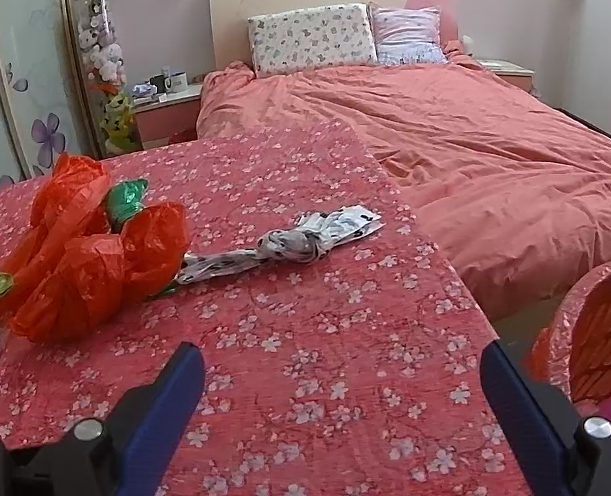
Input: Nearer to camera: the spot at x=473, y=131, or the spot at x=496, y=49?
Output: spot at x=473, y=131
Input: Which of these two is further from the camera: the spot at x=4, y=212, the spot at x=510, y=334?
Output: spot at x=510, y=334
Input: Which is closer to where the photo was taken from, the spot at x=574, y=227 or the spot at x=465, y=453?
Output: spot at x=465, y=453
